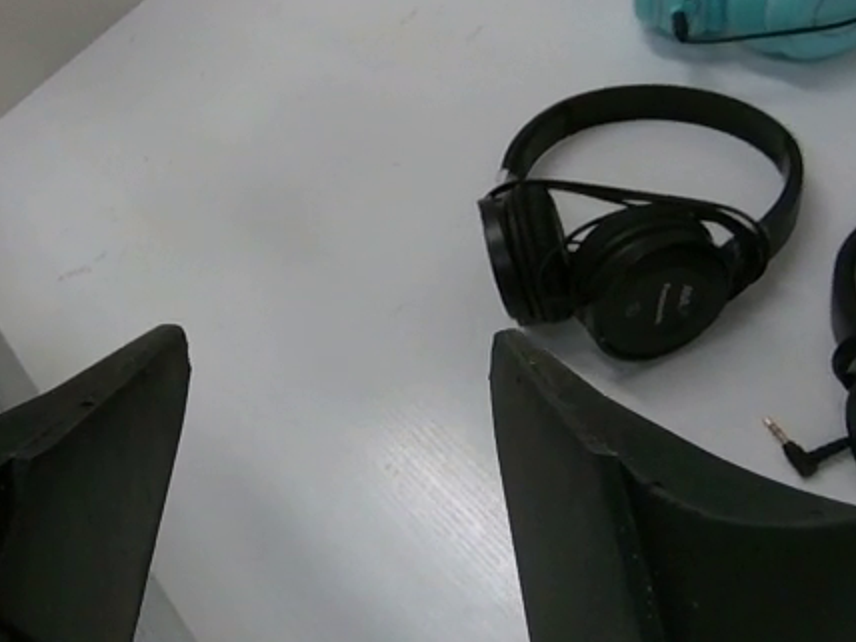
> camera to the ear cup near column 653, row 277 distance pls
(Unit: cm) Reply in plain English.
The range from the camera to the ear cup near column 653, row 277 is 32.7 cm.
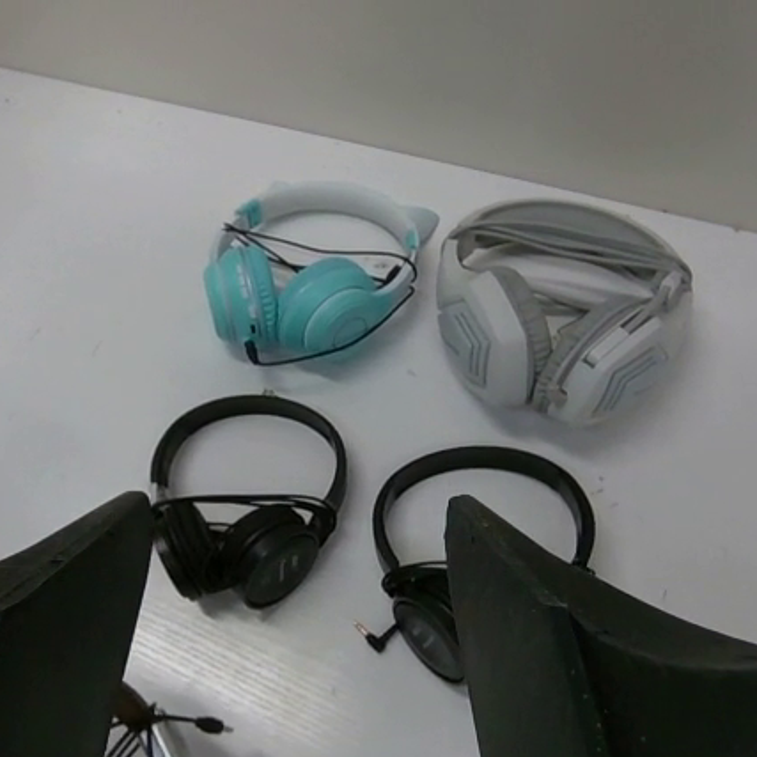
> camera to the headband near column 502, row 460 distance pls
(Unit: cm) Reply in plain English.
The range from the camera to the headband near column 502, row 460 is 51.4 cm.
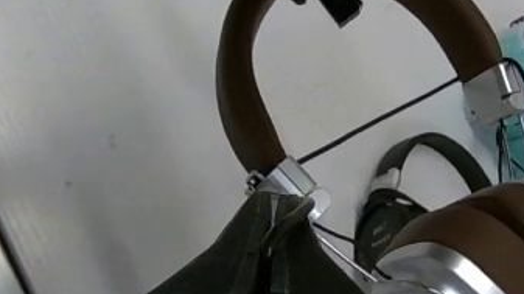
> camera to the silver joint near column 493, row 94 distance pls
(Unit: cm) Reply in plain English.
The range from the camera to the silver joint near column 493, row 94 is 31.0 cm.
